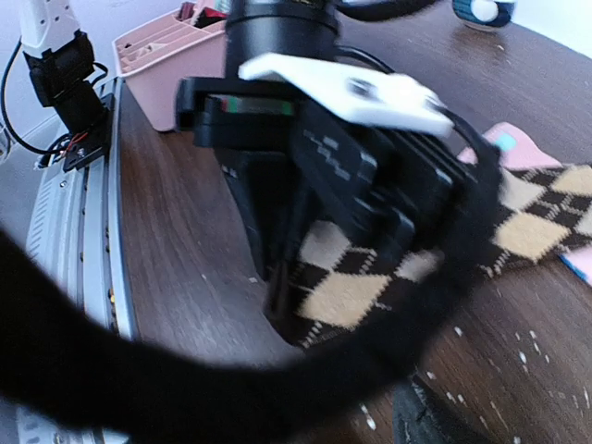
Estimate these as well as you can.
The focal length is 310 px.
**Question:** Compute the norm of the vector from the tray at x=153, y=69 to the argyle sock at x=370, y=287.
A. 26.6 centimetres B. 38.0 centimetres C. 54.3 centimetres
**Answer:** A

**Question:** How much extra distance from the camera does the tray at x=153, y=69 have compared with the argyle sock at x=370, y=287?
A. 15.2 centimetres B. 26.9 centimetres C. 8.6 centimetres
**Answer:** C

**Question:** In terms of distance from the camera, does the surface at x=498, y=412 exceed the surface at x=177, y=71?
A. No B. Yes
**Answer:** A

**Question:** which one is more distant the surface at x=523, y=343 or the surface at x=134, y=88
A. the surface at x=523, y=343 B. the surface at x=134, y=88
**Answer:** B

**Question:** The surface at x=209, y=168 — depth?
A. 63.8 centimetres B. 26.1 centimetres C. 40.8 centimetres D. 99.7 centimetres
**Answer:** B

